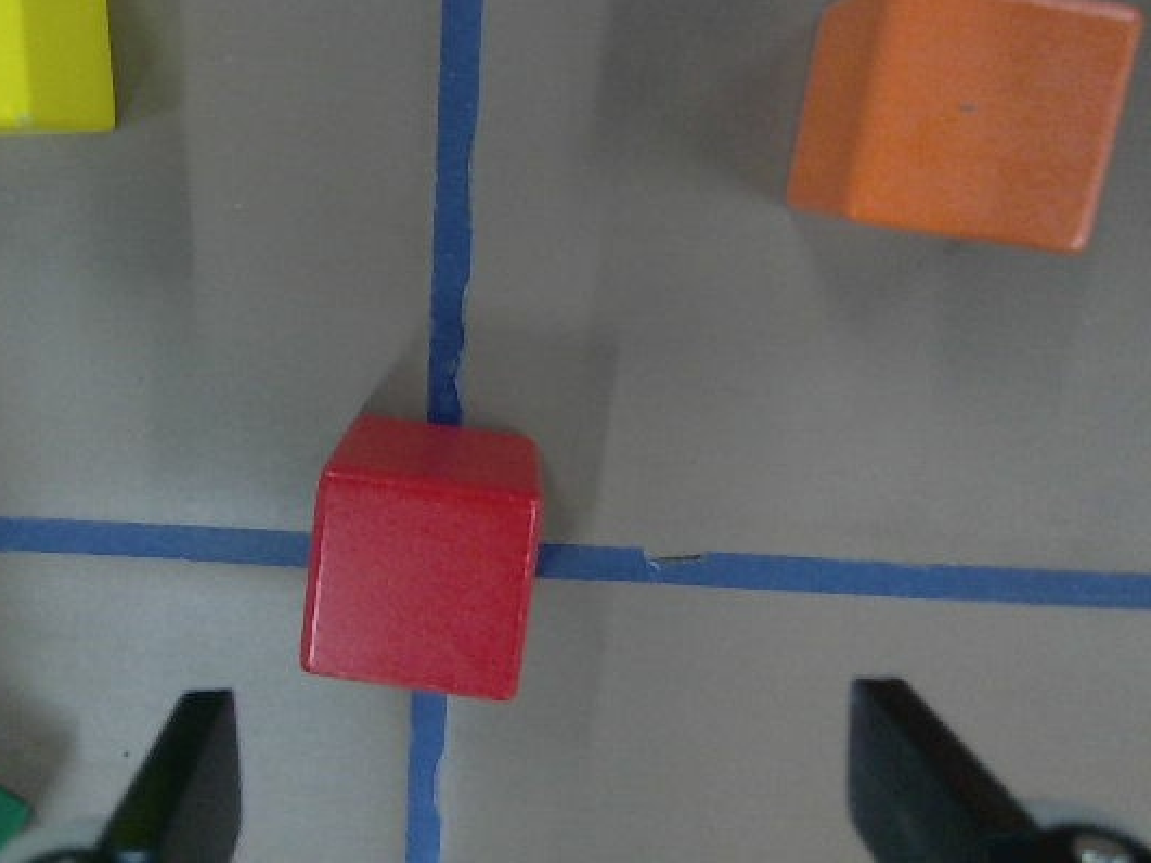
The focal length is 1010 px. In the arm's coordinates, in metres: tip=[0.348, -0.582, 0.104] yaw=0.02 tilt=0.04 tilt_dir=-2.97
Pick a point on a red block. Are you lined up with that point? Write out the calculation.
Red block: at (425, 527)
Going straight down, the gripper lands at: (531, 583)
Error right in the picture ≈ -0.023 m
Error up in the picture ≈ 0.012 m
Picture right, in the arm's axes = (cos(yaw), sin(yaw)) = (cos(0.02), sin(0.02)) = (1.000, 0.020)
Picture up, in the arm's axes = (-sin(yaw), cos(yaw)) = (-0.020, 1.000)
Move = error right × picture right + error up × picture up = -0.023 × (1.000, 0.020) + 0.012 × (-0.020, 1.000) = (-0.023, 0.012) m
New position = tip + move = (0.348, -0.582) + (-0.023, 0.012) = (0.325, -0.570) m
Length of the move = √((-0.023)² + 0.012²) = 0.026 m
Lined up (within 0.02 m)? 0.026 ≥ 0.02, so no
